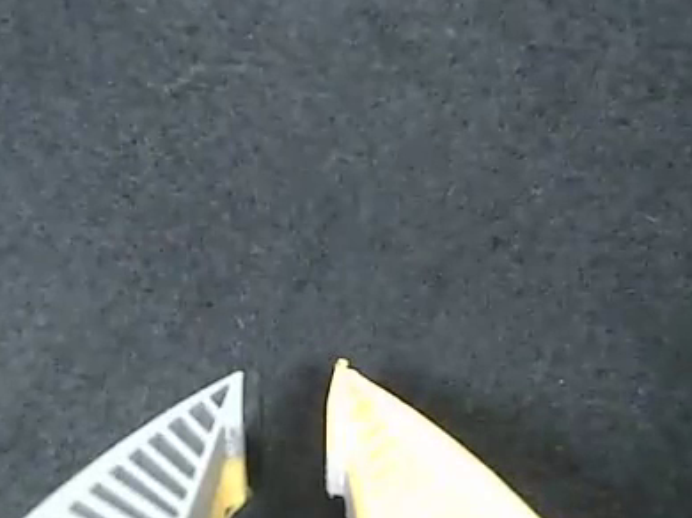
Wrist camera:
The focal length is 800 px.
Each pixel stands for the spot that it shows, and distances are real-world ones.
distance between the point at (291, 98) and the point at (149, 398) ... 2.3 in
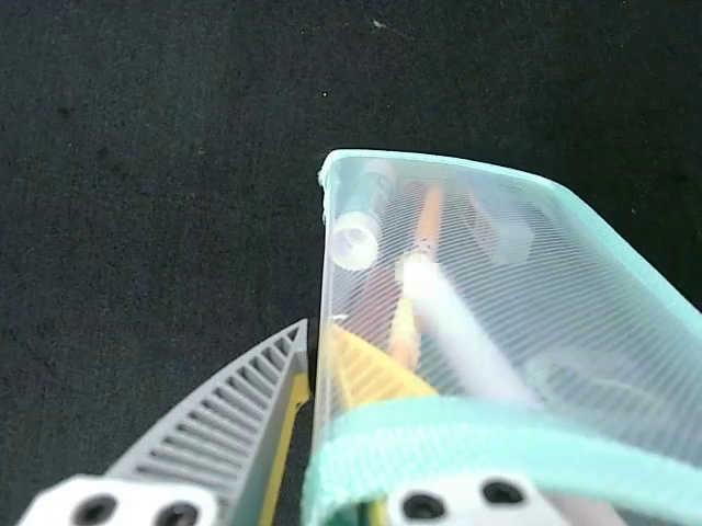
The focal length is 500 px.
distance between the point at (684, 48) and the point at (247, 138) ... 8.2 in
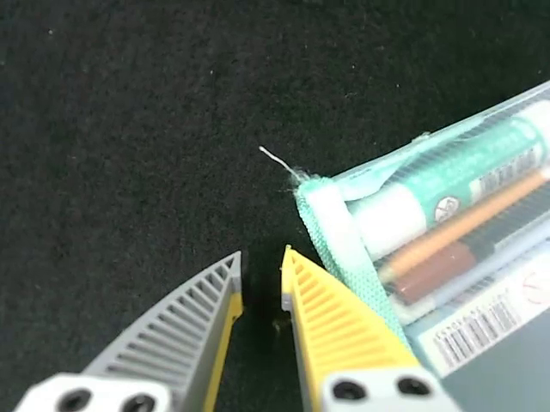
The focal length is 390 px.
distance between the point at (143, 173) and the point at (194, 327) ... 2.6 in
